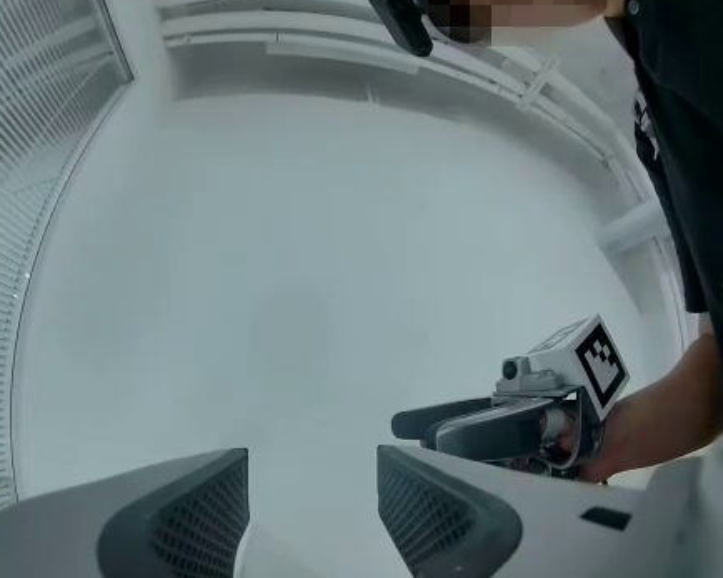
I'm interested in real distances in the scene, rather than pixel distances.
spatial distance point (139, 340) to point (117, 240): 440 mm
closest to lens, point (117, 240) or point (505, 237): Point (117, 240)
deeper of point (139, 340) and point (189, 167): Point (189, 167)
point (347, 129)-point (217, 144) closer to camera: Point (217, 144)
range point (189, 167) to point (505, 237): 1492 mm
